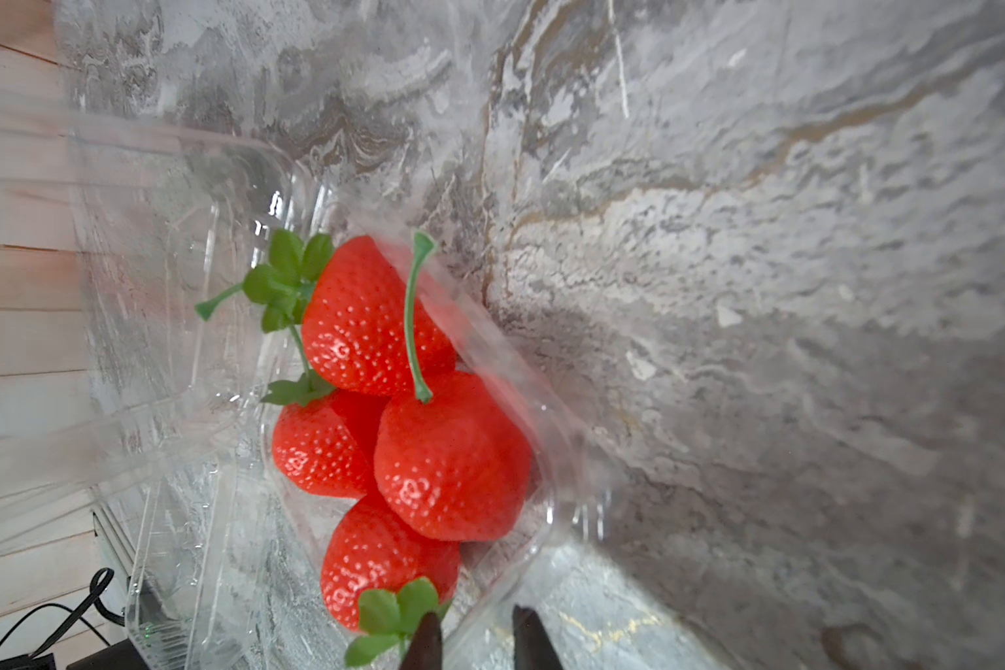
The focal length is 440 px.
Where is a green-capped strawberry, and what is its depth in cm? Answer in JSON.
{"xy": [378, 553], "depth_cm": 11.2}
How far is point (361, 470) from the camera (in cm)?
12.5
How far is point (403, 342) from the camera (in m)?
0.109
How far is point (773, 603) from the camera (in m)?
0.087
